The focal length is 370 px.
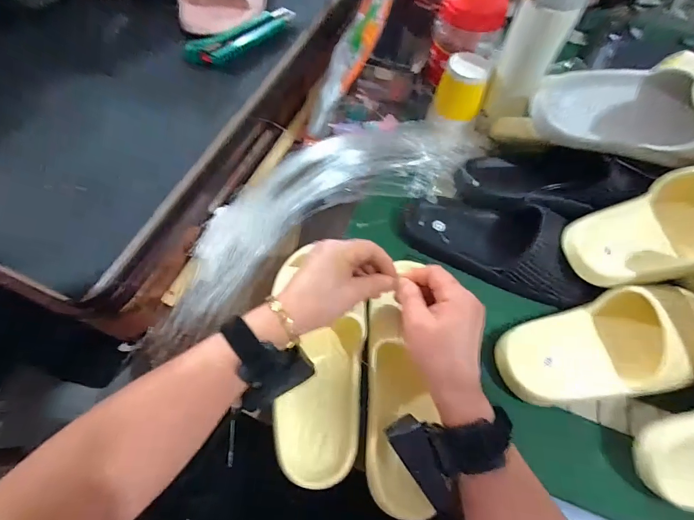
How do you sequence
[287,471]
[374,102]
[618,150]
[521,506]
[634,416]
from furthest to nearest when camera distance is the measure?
[374,102] → [618,150] → [634,416] → [287,471] → [521,506]

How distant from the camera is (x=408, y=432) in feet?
1.044

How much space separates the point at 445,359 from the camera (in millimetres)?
311

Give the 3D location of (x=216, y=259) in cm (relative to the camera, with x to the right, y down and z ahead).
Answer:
(-15.3, 0.0, 43.1)

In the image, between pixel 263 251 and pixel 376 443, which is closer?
pixel 376 443

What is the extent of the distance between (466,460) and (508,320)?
19.5cm

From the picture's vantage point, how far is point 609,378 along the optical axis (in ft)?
1.305

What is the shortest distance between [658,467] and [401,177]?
0.403 meters

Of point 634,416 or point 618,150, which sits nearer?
point 634,416

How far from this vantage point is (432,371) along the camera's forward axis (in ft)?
1.026

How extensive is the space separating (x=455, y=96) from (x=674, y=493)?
0.506m

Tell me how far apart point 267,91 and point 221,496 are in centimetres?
52.2

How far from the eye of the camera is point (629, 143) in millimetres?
420

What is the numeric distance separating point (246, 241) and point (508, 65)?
40.6cm

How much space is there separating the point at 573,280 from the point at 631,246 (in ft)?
0.235

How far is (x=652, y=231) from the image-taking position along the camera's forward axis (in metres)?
0.408

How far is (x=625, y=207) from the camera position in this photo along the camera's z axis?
0.416 metres

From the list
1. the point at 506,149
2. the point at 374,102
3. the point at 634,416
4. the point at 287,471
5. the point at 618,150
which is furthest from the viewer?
the point at 374,102

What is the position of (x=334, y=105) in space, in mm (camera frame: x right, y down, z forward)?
(-17, -206, 491)

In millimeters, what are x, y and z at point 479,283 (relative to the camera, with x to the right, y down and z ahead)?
(164, 30, 458)

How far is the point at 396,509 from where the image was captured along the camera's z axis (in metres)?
0.325

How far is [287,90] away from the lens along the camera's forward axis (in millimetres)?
516

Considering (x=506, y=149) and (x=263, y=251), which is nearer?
(x=263, y=251)
